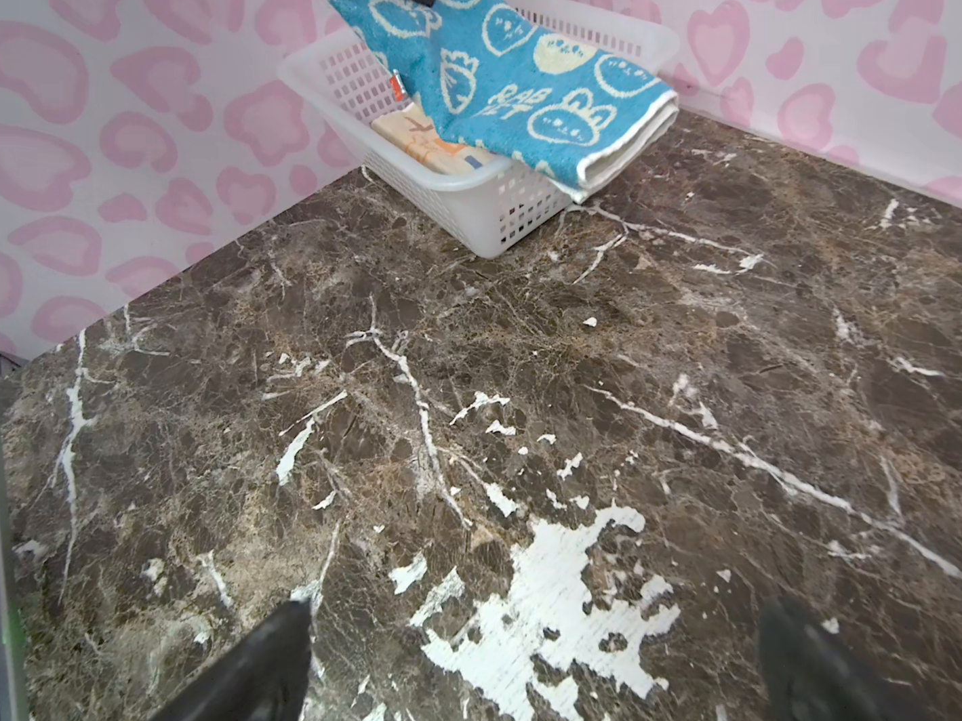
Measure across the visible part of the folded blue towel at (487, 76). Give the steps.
Actual span ≈ 12.0 cm
Opposite edges: (446, 141), (525, 18)
Apparent span = √((525 − 446)² + (141 − 18)²) = 146 px
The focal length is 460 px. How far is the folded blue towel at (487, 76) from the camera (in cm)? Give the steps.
Distance from the camera = focal length × actual span ÷ apparent span = 460 × 12.0 ÷ 146 = 37.8 cm
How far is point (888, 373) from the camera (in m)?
0.30
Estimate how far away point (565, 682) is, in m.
0.23
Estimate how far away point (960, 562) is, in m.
0.24
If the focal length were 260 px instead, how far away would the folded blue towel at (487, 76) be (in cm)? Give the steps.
Distance from the camera = focal length × actual span ÷ apparent span = 260 × 12.0 ÷ 146 = 21.4 cm
